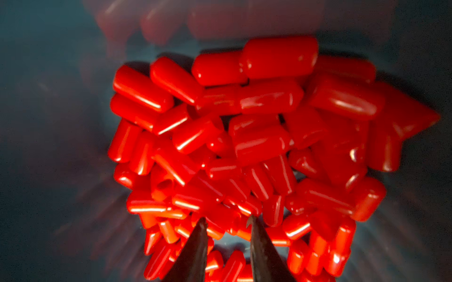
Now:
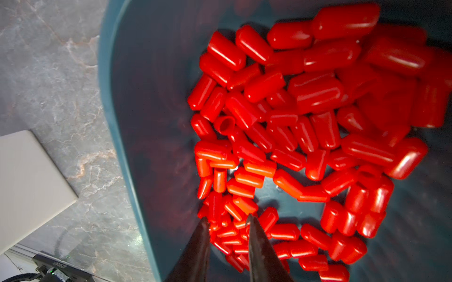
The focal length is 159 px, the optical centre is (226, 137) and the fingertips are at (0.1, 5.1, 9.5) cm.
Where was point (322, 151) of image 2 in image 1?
[277, 197]
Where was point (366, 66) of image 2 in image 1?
[311, 110]
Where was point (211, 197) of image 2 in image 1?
[162, 251]
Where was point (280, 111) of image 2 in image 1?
[221, 162]
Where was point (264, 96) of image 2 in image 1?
[201, 145]
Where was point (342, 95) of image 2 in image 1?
[289, 142]
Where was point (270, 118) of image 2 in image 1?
[210, 171]
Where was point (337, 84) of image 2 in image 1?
[281, 132]
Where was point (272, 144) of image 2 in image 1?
[222, 194]
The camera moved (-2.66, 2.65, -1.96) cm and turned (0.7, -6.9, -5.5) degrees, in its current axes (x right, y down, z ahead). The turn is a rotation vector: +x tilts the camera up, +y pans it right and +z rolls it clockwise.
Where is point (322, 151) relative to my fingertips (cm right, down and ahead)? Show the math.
Same point in image 1: (277, 197)
Lens distortion: small
Corrected for the turn = (277, 197) rotated by (-0.7, 6.9, 5.5) degrees = (293, 208)
Disparity in y = 208 − 151 = 57 px
Pixels from centre = 208 − 137 = 71 px
Depth = (focal length × move down − pixels from centre × move ahead) ÷ disparity = (159 × 2.65 − 71 × (-1.96)) ÷ 57 = (421.35 − (-139.16)) ÷ 57 = 560.51 ÷ 57 = 9.8 cm
Right of the camera = (x − centre x) × depth ÷ focal length = (322 − 226) × 9.8 ÷ 159 = 5.9 cm
Down from the camera = (y − centre y) × depth ÷ focal length = (151 − 137) × 9.8 ÷ 159 = 0.9 cm
Offset = (right, down, depth) − fingertips = (5.9, 0.9, 9.8) − (0.1, 5.1, 9.5) = (5.8, -4.2, 0.3) cm
If I closed now, would that point be between the fingertips? no
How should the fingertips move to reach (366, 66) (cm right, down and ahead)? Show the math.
Same point in image 1: (311, 110)
Lens distortion: small
Corrected for the turn = (311, 110) rotated by (-0.7, 6.9, 5.5) degrees = (340, 120)
Disparity in y = 120 − 66 = 54 px
Pixels from centre = 120 − 137 = -17 px
Depth = (focal length × move down − pixels from centre × move ahead) ÷ disparity = (159 × 2.65 − (-17) × (-1.96)) ÷ 54 = (421.35 − 33.32) ÷ 54 = 388.03 ÷ 54 = 7.2 cm
Right of the camera ≈ 6.3 cm
Down from the camera ≈ -3.0 cm
Offset = (right, down, depth) − fingertips = (6.3, -3.0, 7.2) − (0.1, 5.1, 9.5) = (6.2, -8.1, -2.3) cm
If I closed now, would that point be between the fingertips? no
